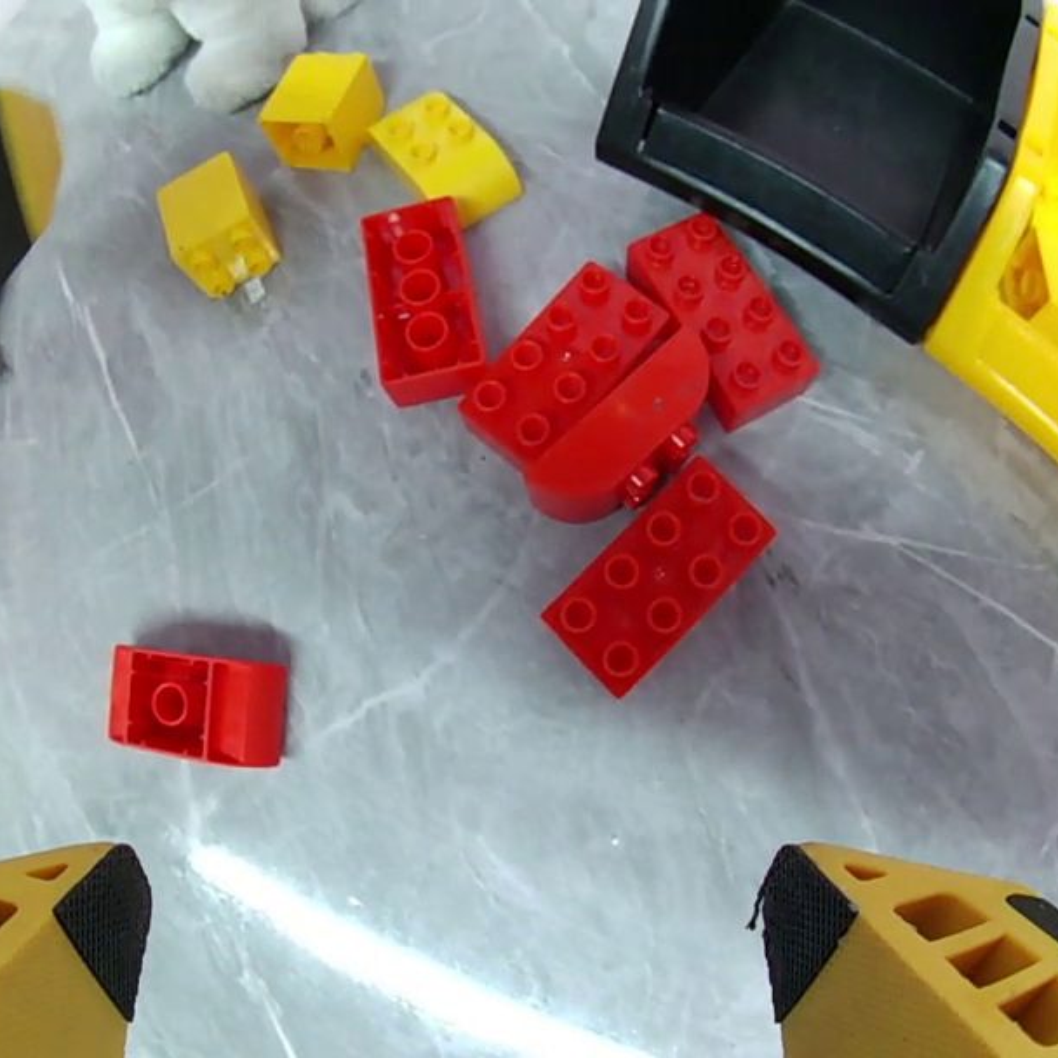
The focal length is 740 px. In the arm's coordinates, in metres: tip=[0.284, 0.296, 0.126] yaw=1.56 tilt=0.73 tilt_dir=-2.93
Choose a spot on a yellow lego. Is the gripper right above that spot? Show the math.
Yellow lego: pixel (432, 141)
Spot straight below the gripper: (535, 795)
Gap right in the image ≈ -0.024 m
Gap up in the image ≈ 0.212 m
Image right, in the arm's axes = (cos(yaw), sin(yaw)) = (cos(1.56), sin(1.56)) = (0.011, 1.000)
Image up, in the arm's axes = (-sin(yaw), cos(yaw)) = (-1.000, 0.011)
Move = gap right · image right + gap up · image up = -0.024 · (0.011, 1.000) + 0.212 · (-1.000, 0.011) = (-0.212, -0.022) m
Target = tip + move = (0.284, 0.296) + (-0.212, -0.022) = (0.072, 0.274) m
Distance to move = √((-0.212)² + (-0.022)²) = 0.213 m
Lined up (within 0.02 m)? 0.213 ≥ 0.02, so no
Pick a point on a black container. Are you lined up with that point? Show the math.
Black container: pixel (848, 129)
Spot straight below the gripper: (535, 795)
Gap right in the image ≈ 0.139 m
Gap up in the image ≈ 0.231 m
Image right, in the arm's axes = (cos(yaw), sin(yaw)) = (cos(1.56), sin(1.56)) = (0.011, 1.000)
Image up, in the arm's axes = (-sin(yaw), cos(yaw)) = (-1.000, 0.011)
Move = gap right · image right + gap up · image up = 0.139 · (0.011, 1.000) + 0.231 · (-1.000, 0.011) = (-0.229, 0.142) m
Target = tip + move = (0.284, 0.296) + (-0.229, 0.142) = (0.055, 0.438) m
Distance to move = √((-0.229)² + 0.142²) = 0.269 m
Lined up (within 0.02 m)? 0.269 ≥ 0.02, so no
